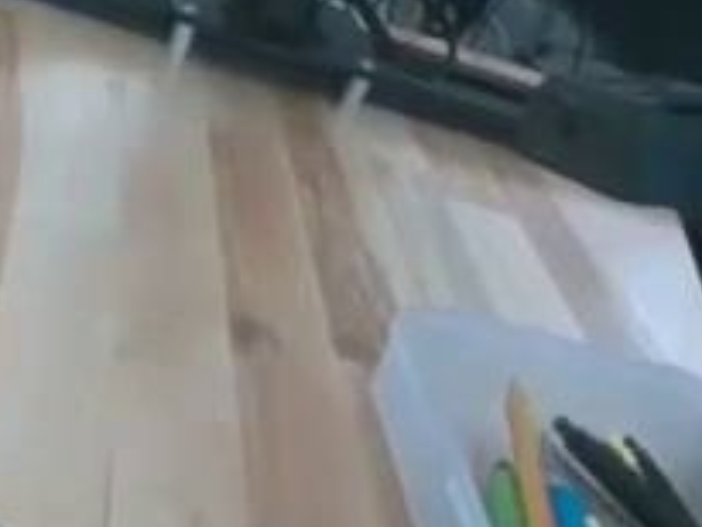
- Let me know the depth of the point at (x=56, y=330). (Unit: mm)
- about 365 millimetres
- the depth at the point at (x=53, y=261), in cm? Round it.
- about 40 centimetres
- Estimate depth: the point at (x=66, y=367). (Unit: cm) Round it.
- about 35 centimetres
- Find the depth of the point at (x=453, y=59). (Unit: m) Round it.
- about 0.76 metres
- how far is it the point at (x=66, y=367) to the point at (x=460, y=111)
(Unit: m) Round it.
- about 0.40 metres
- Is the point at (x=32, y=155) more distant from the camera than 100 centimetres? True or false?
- false
